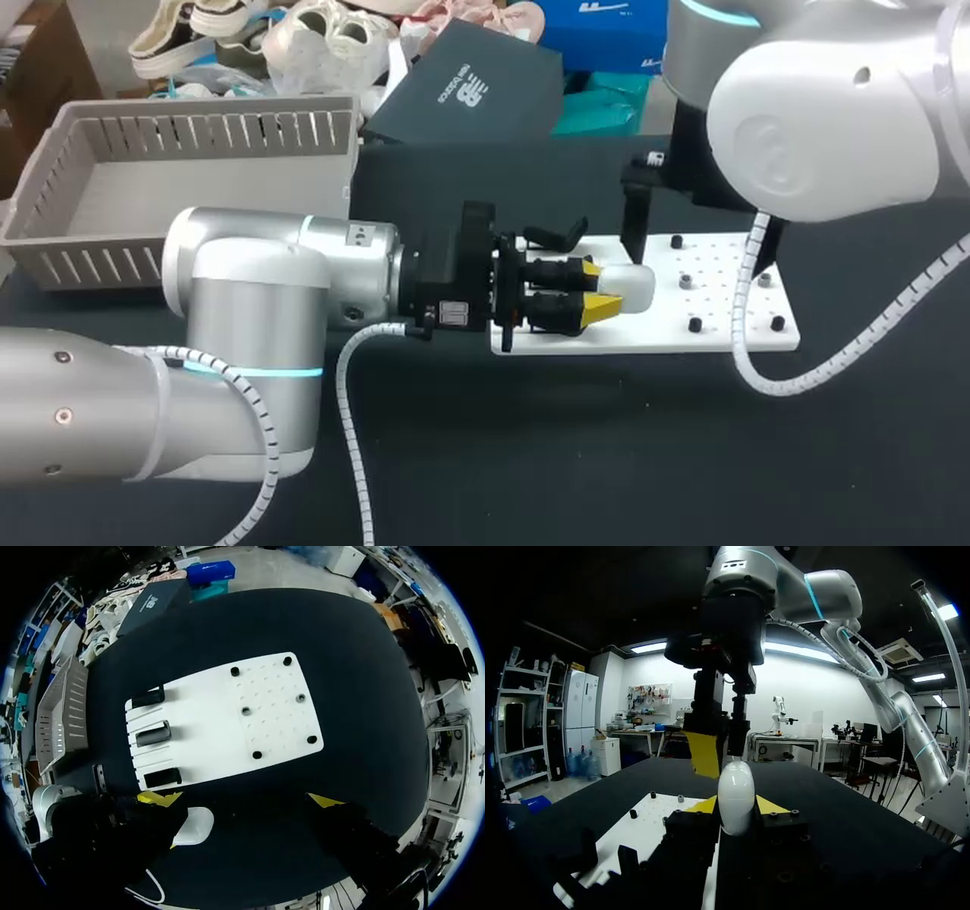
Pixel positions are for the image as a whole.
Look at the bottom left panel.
### how far the surface at (283, 643) from the surface at (253, 708)
(in metres) Digits only.
0.129

### The surface at (170, 640) is how far from the surface at (138, 712)? (in metres) Digits only.
0.141

### Tell me how far into the scene the surface at (253, 708) sits, measured from the camera. (in metres) Digits only.
0.217

### distance from the surface at (111, 736) to the surface at (249, 687)? (in metres) Digits only.
0.270

### So how far away from us is the surface at (111, 736) in this picture? (in metres) Digits only.
0.226

